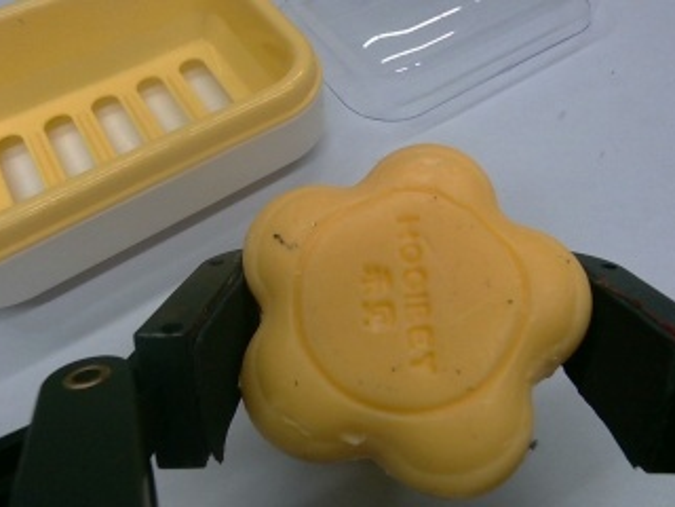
d(the surface at [233, 381], the surface at [562, 134]) (centimetres): 15.2
the surface at [304, 24] z-depth (centimetres): 20.4
shallower of the surface at [562, 134] and the surface at [233, 381]: surface at [233, 381]
